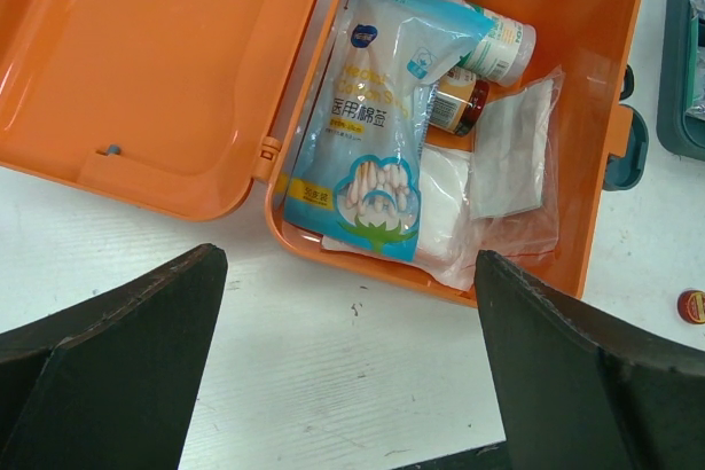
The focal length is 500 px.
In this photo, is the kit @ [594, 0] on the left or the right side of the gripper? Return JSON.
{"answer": "right"}
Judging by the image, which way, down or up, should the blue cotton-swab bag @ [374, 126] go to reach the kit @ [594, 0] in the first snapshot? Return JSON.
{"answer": "up"}
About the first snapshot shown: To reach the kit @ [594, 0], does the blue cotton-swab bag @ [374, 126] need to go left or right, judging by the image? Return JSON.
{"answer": "right"}
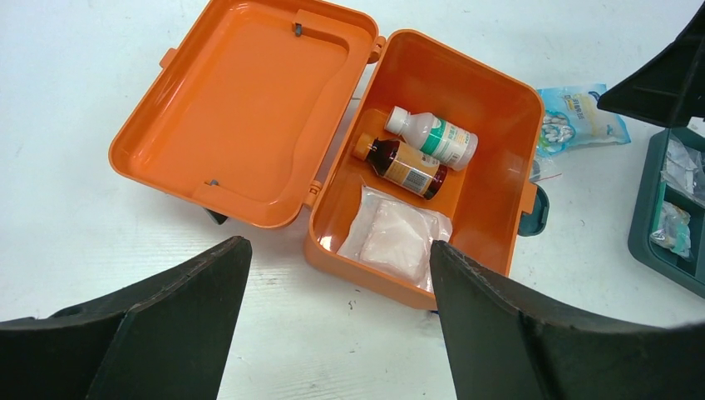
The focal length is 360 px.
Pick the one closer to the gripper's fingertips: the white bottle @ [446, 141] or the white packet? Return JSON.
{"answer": "white packet"}
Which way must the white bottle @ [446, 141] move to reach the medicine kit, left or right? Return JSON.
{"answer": "left"}
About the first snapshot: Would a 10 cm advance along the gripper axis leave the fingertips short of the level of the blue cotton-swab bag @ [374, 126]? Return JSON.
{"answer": true}
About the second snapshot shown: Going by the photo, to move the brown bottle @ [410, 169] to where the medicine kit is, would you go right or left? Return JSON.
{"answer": "left"}
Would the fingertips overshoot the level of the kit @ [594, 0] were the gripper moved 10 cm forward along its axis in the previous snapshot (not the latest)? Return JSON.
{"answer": false}
